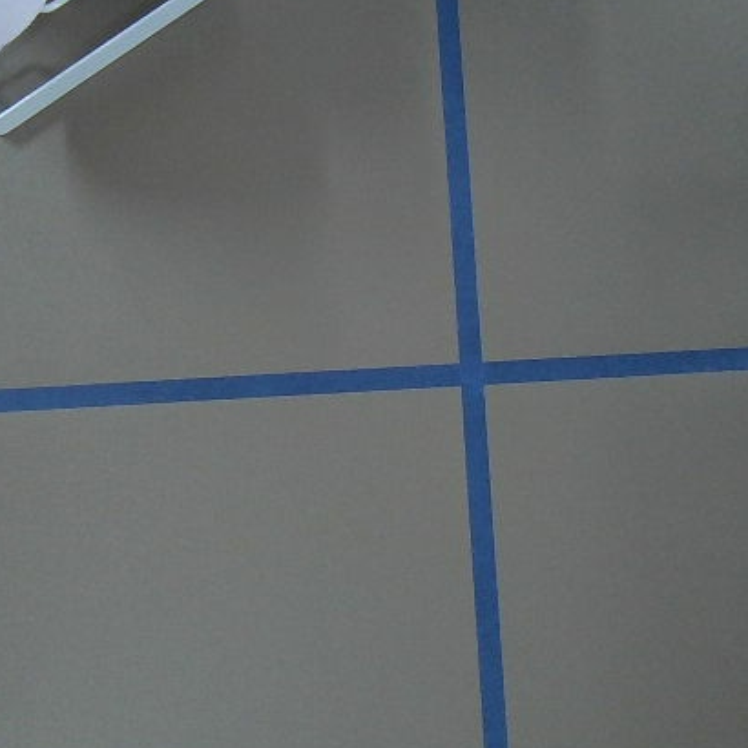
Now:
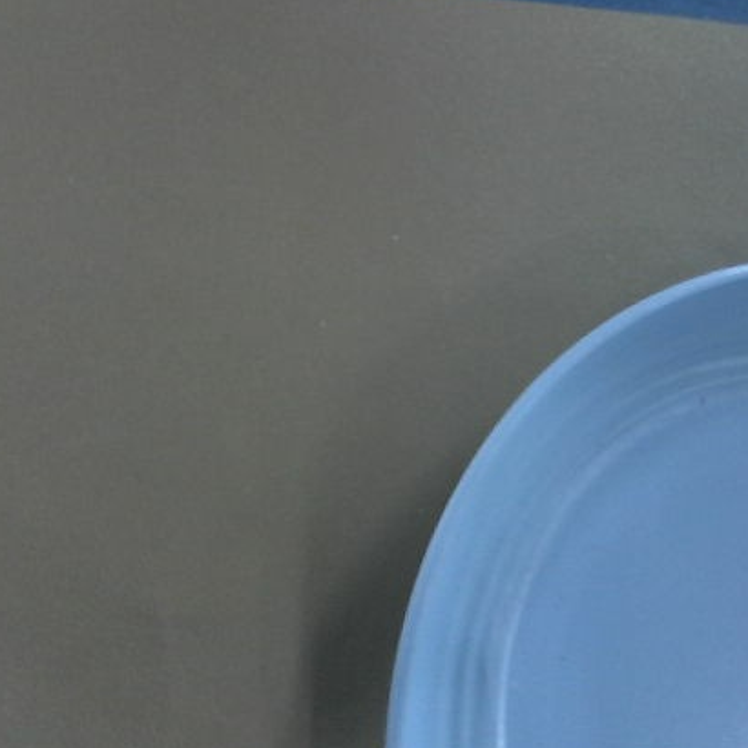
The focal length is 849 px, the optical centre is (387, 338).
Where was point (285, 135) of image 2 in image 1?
out of view
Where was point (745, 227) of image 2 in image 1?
out of view
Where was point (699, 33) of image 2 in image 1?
out of view
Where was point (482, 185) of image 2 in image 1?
out of view
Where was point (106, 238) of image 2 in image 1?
out of view
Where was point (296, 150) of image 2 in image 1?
out of view
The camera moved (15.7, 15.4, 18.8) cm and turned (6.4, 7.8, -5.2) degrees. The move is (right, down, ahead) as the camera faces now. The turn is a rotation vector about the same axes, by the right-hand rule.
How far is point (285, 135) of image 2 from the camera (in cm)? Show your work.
Same point in image 1: out of view, so can't triangulate
Estimated depth ≈ 19.1 cm
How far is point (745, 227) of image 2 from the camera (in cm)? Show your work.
Same point in image 1: out of view, so can't triangulate
Estimated depth ≈ 20.2 cm
